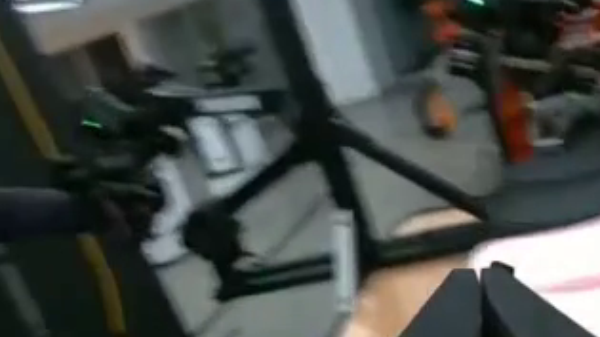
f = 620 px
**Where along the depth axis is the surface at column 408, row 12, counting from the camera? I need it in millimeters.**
The depth is 5460 mm.

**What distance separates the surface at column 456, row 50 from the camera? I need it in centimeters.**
It's roughly 71.2 cm from the lens.

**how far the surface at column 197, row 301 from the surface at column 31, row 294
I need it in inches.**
I'd say 43.8 in.

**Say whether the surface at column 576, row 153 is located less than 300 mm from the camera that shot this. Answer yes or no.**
No

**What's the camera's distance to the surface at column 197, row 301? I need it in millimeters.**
Somewhere near 3460 mm.

